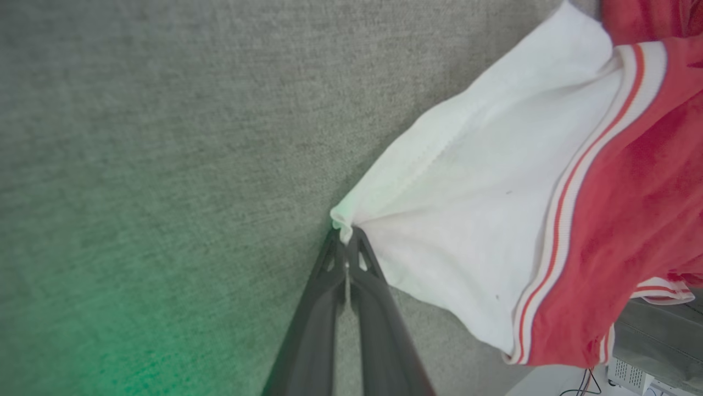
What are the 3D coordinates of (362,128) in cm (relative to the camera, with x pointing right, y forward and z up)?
(0.3, 8.0, 2.4)

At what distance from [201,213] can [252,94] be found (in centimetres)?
3.2

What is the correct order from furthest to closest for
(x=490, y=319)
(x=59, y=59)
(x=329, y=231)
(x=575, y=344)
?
(x=575, y=344)
(x=490, y=319)
(x=329, y=231)
(x=59, y=59)

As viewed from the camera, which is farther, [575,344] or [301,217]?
[575,344]

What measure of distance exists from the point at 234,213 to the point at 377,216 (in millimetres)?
47

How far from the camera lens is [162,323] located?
68 mm

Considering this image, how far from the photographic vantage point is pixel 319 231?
0.08 metres

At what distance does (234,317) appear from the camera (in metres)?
0.08

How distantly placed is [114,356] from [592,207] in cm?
20.6

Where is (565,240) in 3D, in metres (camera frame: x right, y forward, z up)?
(0.109, 0.134, -0.015)

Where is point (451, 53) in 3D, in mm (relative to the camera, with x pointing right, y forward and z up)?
(34, 88, 53)

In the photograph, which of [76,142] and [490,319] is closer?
[76,142]

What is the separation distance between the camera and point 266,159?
7.0cm

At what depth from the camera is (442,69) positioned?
0.289 ft

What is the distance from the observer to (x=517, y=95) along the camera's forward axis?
10.3 centimetres

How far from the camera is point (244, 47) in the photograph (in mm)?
62

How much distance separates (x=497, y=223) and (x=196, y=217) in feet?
0.39

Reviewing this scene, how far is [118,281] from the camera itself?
6.1 cm

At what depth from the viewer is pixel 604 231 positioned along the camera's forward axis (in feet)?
0.48

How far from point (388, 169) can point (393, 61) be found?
0.03 meters

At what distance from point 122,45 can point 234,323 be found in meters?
0.07

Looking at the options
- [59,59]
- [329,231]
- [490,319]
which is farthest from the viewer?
[490,319]

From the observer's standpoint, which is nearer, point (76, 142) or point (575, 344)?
point (76, 142)
